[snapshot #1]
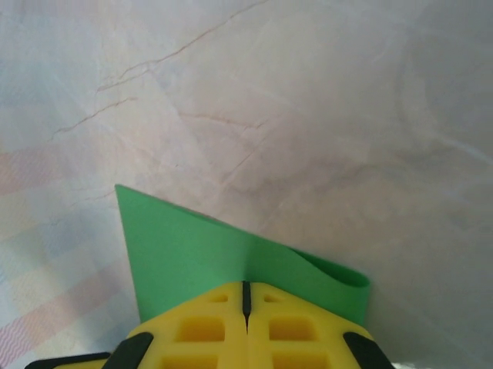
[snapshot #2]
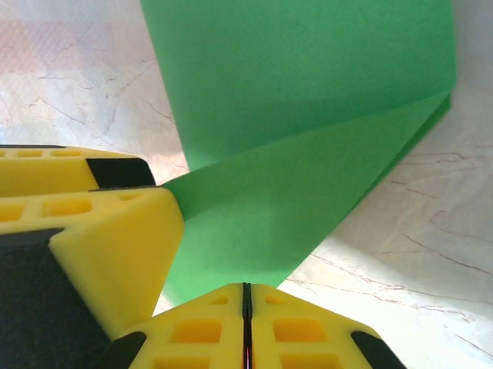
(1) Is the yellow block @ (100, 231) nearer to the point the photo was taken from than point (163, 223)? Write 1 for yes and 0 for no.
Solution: 1
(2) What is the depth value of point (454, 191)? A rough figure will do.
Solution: Roughly 76 mm
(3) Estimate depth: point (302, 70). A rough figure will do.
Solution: Roughly 89 mm
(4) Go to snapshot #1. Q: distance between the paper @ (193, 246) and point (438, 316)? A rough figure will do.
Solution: Roughly 71 mm
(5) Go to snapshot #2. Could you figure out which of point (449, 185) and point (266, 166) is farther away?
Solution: Point (266, 166)
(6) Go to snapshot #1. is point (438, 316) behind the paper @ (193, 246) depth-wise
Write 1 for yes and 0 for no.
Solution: 0
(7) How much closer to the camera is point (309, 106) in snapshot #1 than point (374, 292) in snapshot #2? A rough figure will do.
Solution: 36 mm
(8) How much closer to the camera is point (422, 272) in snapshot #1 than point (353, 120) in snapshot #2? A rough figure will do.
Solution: 21 mm
